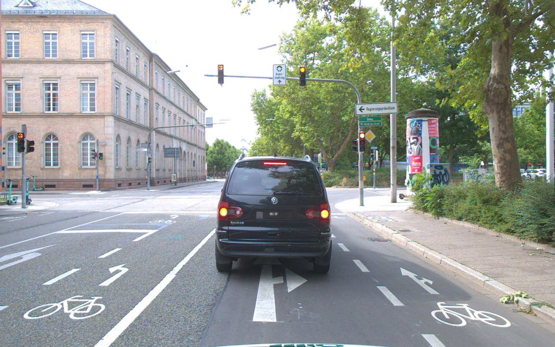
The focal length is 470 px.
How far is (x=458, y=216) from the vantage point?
498 inches

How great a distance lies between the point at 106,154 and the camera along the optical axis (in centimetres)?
3804

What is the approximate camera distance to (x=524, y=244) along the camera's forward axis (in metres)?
8.86

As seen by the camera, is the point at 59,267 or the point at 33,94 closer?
the point at 59,267

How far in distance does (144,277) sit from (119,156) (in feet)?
119

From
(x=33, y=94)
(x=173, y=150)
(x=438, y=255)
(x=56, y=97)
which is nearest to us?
(x=438, y=255)

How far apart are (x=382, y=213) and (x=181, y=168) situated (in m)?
54.3

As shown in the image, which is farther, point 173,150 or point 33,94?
point 173,150

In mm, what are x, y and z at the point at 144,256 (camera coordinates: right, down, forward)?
(-2444, 1458, 8289)

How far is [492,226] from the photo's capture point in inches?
423

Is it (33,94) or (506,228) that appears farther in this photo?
(33,94)

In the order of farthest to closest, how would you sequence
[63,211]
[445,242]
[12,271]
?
[63,211] > [445,242] > [12,271]

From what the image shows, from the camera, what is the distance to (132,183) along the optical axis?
43488 mm

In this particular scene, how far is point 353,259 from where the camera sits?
8304mm

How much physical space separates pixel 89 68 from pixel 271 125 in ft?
99.5

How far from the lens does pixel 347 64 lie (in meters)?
17.3

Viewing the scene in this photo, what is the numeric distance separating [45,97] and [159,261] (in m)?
35.7

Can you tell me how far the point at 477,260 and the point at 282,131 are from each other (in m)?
54.6

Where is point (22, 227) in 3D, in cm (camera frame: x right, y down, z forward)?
(-752, 157, 1354)

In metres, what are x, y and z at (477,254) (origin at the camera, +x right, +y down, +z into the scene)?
(3.48, 1.42, 8.32)

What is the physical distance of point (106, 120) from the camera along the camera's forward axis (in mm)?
38038

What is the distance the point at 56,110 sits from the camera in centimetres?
4088

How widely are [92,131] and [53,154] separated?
3.69 meters
